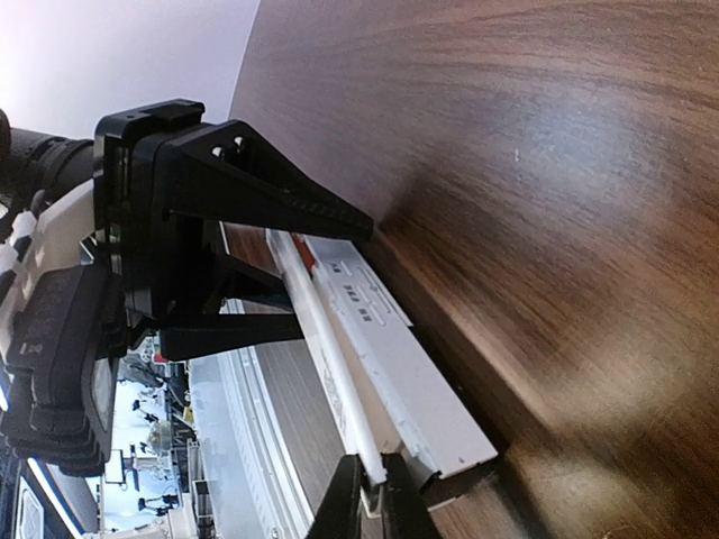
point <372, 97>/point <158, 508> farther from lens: point <158, 508>
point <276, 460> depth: 249 mm
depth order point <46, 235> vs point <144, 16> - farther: point <144, 16>
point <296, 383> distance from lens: 223 mm
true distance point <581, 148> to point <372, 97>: 110 mm
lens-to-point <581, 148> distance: 76 mm
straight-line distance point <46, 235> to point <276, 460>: 225 mm
